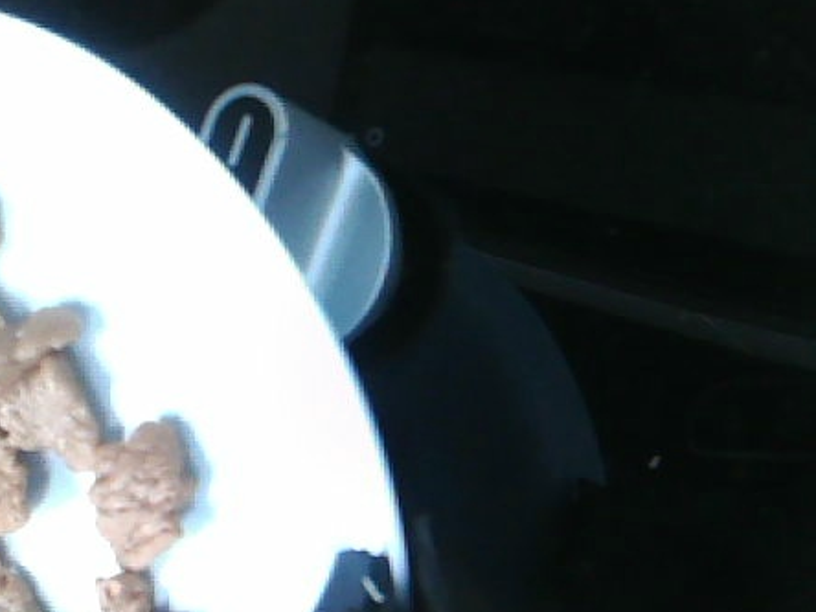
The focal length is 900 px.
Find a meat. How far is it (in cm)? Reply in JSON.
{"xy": [142, 491], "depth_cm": 13.7}
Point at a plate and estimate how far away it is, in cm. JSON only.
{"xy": [125, 223], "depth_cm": 13.2}
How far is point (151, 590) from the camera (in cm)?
14.1
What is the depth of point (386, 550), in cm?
11.0
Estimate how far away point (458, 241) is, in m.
0.171
